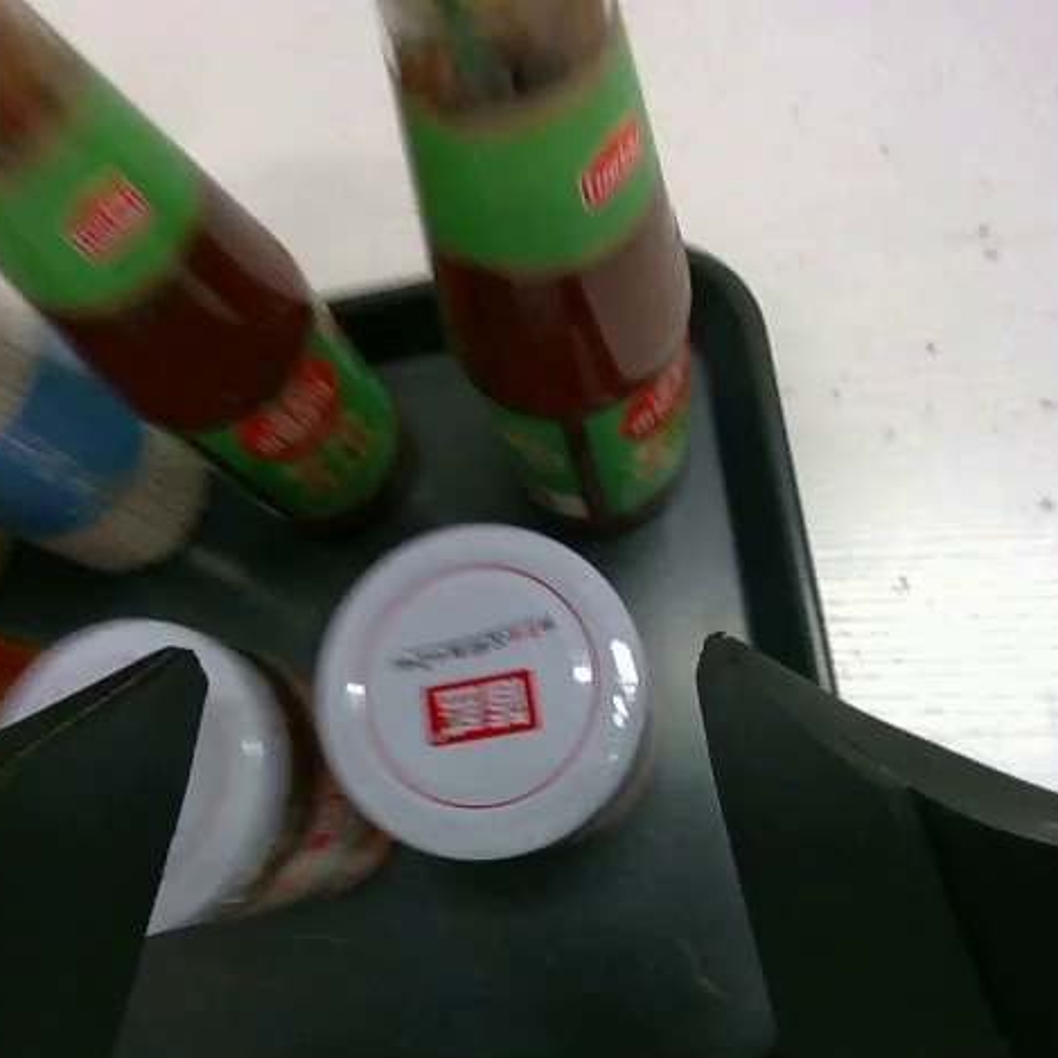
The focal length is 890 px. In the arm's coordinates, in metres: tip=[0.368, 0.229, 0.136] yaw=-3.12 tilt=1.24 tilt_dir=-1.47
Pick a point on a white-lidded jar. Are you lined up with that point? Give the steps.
White-lidded jar: pixel (481, 704)
Going straight down, the gripper lands at: (462, 675)
Offset right in the image: about 0.003 m
Offset up in the image: about -0.005 m
Image right, in the arm's axes = (cos(yaw), sin(yaw)) = (cos(-3.12), sin(-3.12)) = (-1.000, -0.022)
Image up, in the arm's axes = (-sin(yaw), cos(yaw)) = (0.022, -1.000)
Move = offset right * image right + offset up * image up = 0.003 * (-1.000, -0.022) + (-0.005) * (0.022, -1.000) = (-0.003, 0.005) m
Target = tip + move = (0.368, 0.229) + (-0.003, 0.005) = (0.365, 0.234) m
Distance to move = sqrt((-0.003)^2 + 0.005^2) = 0.006 m
Lined up (within 0.02 m)? 0.006 < 0.02, so yes
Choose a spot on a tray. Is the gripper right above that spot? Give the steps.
Tray: pixel (596, 957)
Going straight down, the gripper lands at: (462, 675)
Offset right in the image: about 0.007 m
Offset up in the image: about -0.054 m
Image right, in the arm's axes = (cos(yaw), sin(yaw)) = (cos(-3.12), sin(-3.12)) = (-1.000, -0.022)
Image up, in the arm's axes = (-sin(yaw), cos(yaw)) = (0.022, -1.000)
Move = offset right * image right + offset up * image up = 0.007 * (-1.000, -0.022) + (-0.054) * (0.022, -1.000) = (-0.008, 0.054) m
Target = tip + move = (0.368, 0.229) + (-0.008, 0.054) = (0.360, 0.283) m
Distance to move = sqrt((-0.008)^2 + 0.054^2) = 0.055 m
Lined up (within 0.02 m)? 0.055 >= 0.02, so no
